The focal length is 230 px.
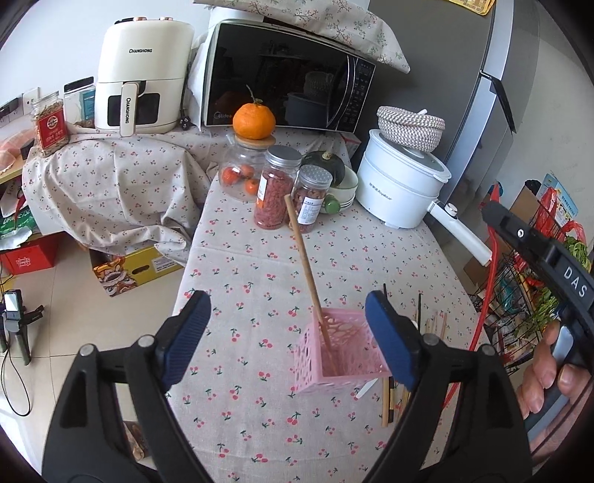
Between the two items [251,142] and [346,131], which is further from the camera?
[346,131]

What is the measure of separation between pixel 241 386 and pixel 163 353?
20.9 centimetres

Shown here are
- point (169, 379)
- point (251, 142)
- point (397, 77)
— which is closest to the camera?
point (169, 379)

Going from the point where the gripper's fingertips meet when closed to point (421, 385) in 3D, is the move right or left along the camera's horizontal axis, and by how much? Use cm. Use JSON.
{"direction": "right", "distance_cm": 4.2}

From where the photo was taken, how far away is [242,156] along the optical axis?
425 millimetres

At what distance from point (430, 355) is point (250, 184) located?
43.8 cm

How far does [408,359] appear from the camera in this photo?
6.5cm

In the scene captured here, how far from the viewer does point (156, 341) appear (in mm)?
68

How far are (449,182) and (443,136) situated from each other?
14.4 cm

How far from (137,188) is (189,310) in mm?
493

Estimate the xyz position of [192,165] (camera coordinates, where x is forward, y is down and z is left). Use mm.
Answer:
(500, -163, 228)

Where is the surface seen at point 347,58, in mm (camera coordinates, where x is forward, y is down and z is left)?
(447, -454, -156)

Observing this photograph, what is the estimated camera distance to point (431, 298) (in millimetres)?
384

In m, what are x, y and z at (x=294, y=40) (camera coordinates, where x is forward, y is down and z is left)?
(0.372, -0.429, -0.017)

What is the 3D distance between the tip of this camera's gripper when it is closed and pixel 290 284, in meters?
0.223

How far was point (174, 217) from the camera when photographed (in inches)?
21.27

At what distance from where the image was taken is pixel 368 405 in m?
0.222

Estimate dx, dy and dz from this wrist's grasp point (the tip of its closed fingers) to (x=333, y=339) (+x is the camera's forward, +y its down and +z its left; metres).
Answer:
(0.127, 0.096, -0.058)

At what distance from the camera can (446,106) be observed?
0.489 metres

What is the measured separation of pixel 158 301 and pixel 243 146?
1.625 ft

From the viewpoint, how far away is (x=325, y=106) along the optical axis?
0.542 m

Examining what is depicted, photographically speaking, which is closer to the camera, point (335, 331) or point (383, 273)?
point (335, 331)

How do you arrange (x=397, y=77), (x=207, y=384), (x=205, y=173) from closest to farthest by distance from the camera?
(x=207, y=384) < (x=205, y=173) < (x=397, y=77)

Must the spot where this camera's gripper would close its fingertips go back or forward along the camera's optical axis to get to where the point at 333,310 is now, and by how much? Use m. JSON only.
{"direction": "forward", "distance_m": 0.085}

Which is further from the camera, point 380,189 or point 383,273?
point 380,189

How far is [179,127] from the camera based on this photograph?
491mm
